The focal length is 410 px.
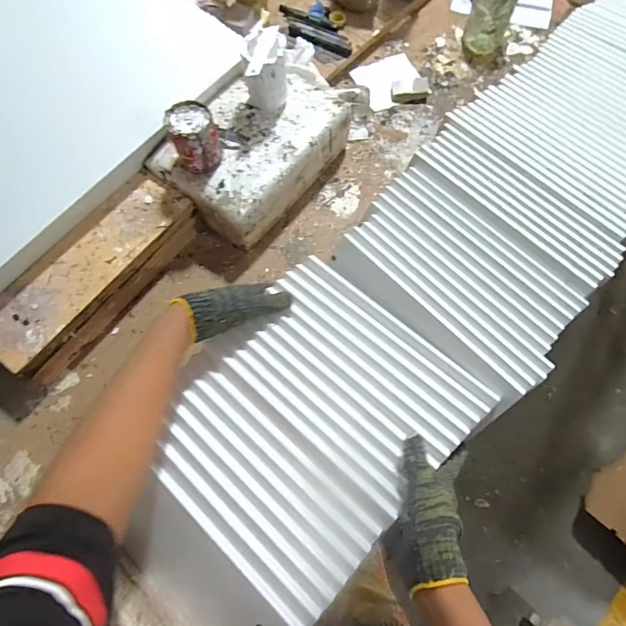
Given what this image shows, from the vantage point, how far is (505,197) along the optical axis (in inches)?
22.68

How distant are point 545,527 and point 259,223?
1252 millimetres

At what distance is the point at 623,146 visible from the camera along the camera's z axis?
60.4 cm

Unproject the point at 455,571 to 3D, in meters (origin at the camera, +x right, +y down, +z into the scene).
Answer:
(0.127, 0.230, 0.365)

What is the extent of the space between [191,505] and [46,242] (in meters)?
0.42

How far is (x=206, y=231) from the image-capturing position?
2.256 feet

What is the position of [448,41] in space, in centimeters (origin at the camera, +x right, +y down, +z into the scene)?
(29.1, -58.5, 88.3)

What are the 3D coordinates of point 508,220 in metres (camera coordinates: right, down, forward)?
(0.268, -0.127, 0.563)

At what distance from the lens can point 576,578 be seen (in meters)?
1.17

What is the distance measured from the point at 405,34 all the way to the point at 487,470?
122.7 centimetres

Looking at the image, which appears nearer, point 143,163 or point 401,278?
point 401,278

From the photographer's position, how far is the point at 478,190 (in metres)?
0.58

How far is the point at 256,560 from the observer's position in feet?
1.45

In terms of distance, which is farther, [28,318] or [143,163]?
[143,163]

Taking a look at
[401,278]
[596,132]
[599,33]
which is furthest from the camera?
[599,33]

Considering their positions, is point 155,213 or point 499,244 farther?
point 155,213

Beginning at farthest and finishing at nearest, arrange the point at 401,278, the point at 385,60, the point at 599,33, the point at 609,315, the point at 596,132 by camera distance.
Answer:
1. the point at 609,315
2. the point at 385,60
3. the point at 599,33
4. the point at 596,132
5. the point at 401,278

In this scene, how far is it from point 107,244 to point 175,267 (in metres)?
0.10

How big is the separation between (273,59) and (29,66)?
487 millimetres

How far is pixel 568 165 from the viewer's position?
0.59 meters

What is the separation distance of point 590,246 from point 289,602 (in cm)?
55.1

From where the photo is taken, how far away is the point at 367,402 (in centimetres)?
48.8

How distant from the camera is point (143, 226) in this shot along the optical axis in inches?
24.12
